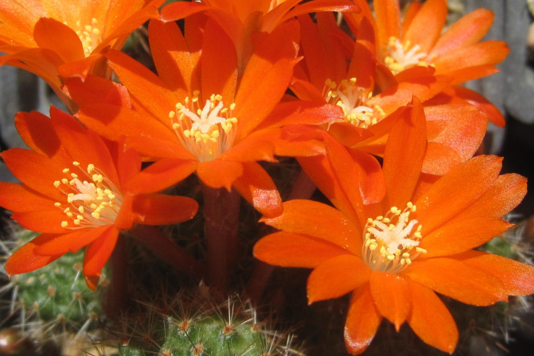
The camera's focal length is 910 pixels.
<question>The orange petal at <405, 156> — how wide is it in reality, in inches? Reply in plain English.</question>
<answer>Roughly 0.2 in.</answer>
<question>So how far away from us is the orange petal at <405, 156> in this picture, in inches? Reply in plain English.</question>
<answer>Estimated at 4.2 in.</answer>
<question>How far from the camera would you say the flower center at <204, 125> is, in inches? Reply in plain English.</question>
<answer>I'd say 4.3 in.</answer>
